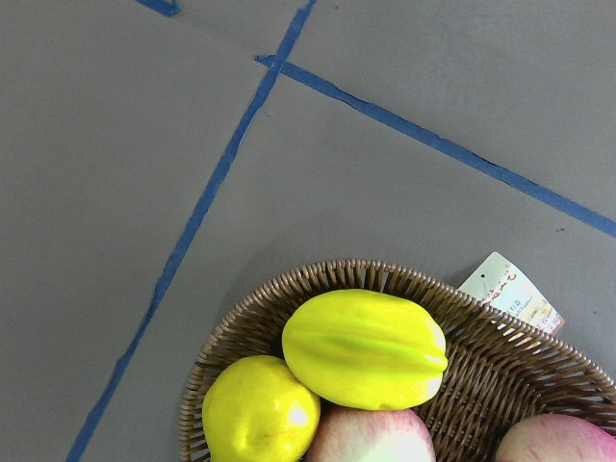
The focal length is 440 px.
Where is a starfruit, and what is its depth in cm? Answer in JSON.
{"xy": [367, 348], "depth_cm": 25.8}
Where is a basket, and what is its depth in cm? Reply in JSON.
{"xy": [510, 372], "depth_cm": 31.5}
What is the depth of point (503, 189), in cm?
32.8
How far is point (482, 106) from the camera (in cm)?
32.9
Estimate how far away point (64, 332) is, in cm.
34.5
